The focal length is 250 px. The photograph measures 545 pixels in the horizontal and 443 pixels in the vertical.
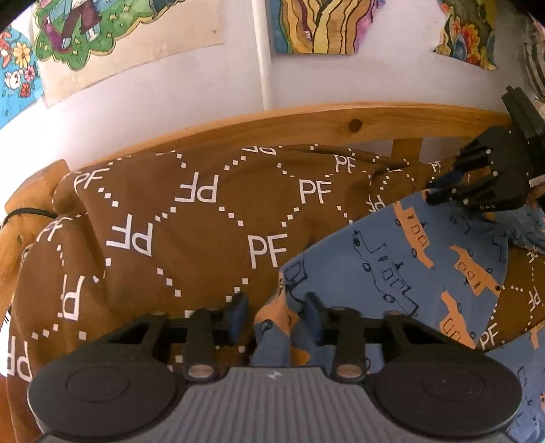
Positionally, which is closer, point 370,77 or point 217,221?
point 217,221

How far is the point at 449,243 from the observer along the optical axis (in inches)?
10.16

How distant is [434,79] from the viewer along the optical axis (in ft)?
1.05

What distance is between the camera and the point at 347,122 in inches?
11.06

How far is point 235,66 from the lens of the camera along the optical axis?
262 mm

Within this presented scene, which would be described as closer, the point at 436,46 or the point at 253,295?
the point at 253,295

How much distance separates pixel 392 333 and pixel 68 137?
1.335 feet

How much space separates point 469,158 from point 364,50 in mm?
211

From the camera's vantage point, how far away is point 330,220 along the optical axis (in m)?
0.21

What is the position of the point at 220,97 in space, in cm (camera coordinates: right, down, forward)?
(-7.1, -17.8, 28.4)

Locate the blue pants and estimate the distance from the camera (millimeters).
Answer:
(392, 259), 225 millimeters

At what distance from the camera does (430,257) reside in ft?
0.80

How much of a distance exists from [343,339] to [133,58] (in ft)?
1.14

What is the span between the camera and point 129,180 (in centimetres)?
15.5

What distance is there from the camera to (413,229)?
258mm

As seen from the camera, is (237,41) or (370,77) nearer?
(237,41)

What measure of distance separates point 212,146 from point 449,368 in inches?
8.76

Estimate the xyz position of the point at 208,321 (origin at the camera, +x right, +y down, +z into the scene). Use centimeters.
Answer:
(-2.5, 3.2, 9.0)

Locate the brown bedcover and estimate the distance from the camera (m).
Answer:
(191,218), 0.174 m
